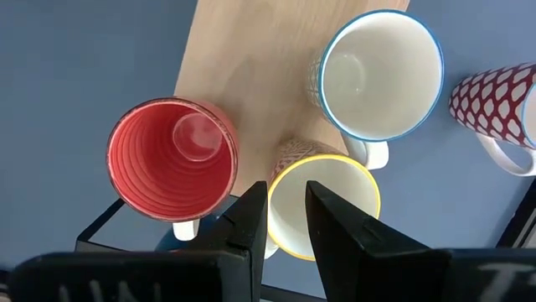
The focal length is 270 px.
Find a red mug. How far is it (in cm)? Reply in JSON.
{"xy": [172, 159], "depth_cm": 25.3}
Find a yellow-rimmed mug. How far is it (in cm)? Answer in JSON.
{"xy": [290, 206], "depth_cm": 21.1}
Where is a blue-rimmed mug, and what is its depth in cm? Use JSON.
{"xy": [381, 75], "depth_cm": 22.2}
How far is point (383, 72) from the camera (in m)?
0.221
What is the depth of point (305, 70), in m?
0.274
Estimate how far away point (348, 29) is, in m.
0.175
